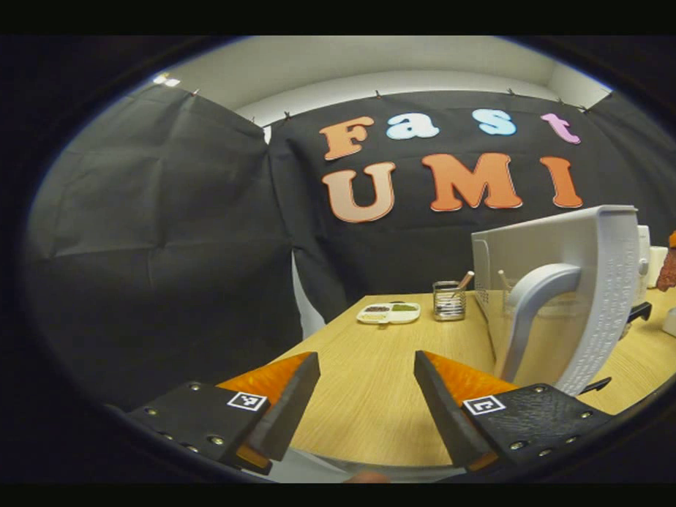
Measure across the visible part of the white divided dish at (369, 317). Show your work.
Actual size ≈ 17.8 cm
Edges: (358, 313), (420, 313)
Size in pixels = 420 - 358 = 62 px
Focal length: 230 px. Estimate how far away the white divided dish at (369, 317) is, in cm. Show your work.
Distance from the camera = focal length × actual size / size in pixels = 230 × 17.8 / 62 = 66.0 cm
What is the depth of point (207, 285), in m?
0.722
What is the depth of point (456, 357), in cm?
36.4
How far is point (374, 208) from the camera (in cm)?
100.3
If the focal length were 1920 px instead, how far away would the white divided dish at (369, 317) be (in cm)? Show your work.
Distance from the camera = focal length × actual size / size in pixels = 1920 × 17.8 / 62 = 551.2 cm
